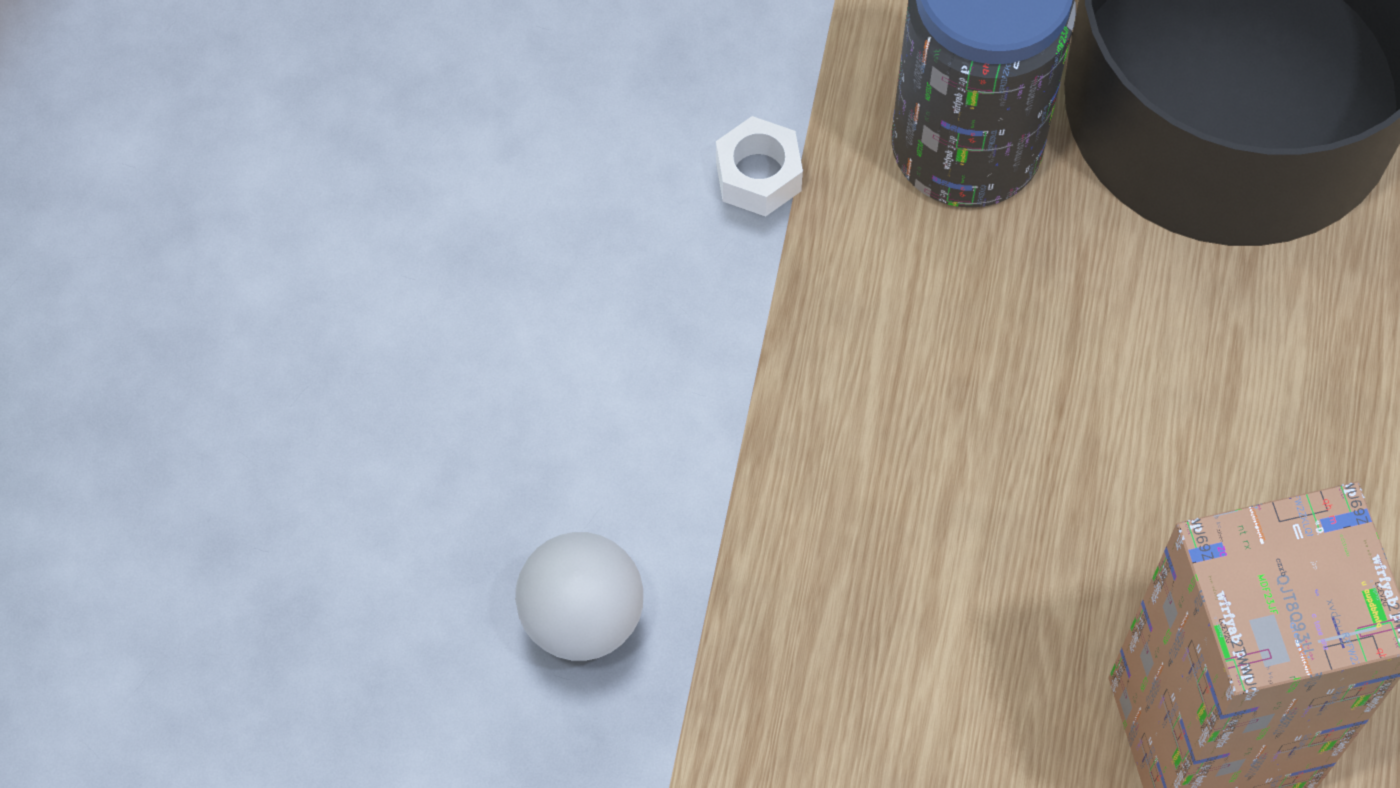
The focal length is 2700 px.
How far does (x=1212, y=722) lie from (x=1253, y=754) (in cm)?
6.2

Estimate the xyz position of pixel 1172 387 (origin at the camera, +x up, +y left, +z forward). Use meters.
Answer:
(0.003, -0.221, 1.266)

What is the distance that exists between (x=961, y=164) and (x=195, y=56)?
0.385m

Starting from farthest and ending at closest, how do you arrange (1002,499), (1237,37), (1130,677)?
(1237,37) → (1002,499) → (1130,677)

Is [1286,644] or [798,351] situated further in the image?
[798,351]

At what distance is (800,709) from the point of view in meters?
1.202

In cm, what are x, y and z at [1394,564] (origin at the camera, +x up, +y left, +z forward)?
(-7.8, -31.6, 123.0)

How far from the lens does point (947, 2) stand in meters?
1.179

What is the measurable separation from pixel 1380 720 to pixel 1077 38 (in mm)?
344

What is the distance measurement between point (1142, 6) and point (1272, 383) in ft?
0.687

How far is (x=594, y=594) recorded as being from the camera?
116.7 cm

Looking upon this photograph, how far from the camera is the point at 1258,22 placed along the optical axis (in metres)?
1.341

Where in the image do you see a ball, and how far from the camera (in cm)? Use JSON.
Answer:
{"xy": [579, 596], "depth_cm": 116.6}

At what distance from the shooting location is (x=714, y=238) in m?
1.298

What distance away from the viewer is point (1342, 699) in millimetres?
1050

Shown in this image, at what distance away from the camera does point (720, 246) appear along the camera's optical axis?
1297mm

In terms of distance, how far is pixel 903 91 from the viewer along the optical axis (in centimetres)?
125.1

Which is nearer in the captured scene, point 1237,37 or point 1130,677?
point 1130,677
